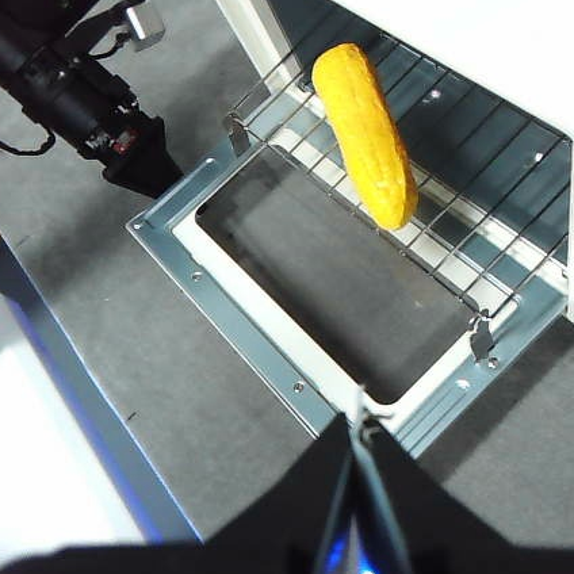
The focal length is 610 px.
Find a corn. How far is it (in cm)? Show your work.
Location: (344, 77)
Edge pixels: (340, 147), (396, 126)
Span in pixels = √((396 − 340)² + (147 − 126)²) = 60 px
True span ≈ 3.5 cm
Depth = focal length × true span ÷ span in pixels = 610 × 3.5 ÷ 60 = 35.6 cm
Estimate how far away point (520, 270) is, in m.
0.396
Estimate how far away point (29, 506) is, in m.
0.451
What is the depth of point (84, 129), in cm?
42.7
